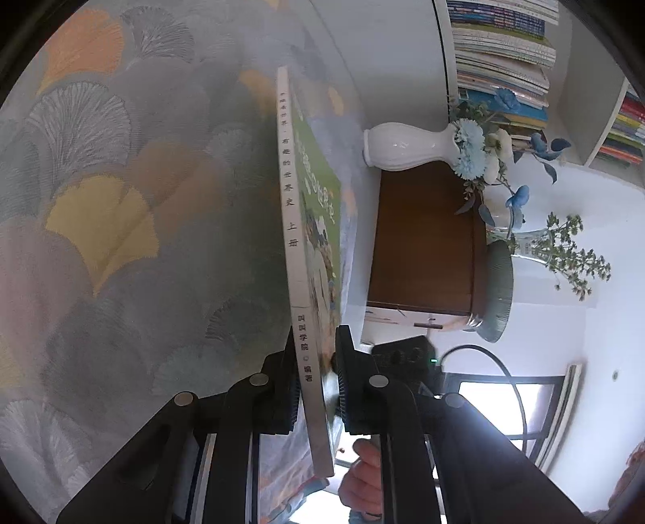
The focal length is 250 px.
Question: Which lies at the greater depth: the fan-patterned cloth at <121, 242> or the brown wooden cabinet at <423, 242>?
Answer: The brown wooden cabinet is further away.

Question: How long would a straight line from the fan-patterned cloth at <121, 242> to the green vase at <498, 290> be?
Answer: About 0.580 meters.

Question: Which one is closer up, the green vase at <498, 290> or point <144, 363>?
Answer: Pretty sure it's point <144, 363>.

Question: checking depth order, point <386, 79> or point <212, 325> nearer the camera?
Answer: I'd say point <212, 325>.

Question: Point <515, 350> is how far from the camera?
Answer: Roughly 1.227 meters from the viewpoint.

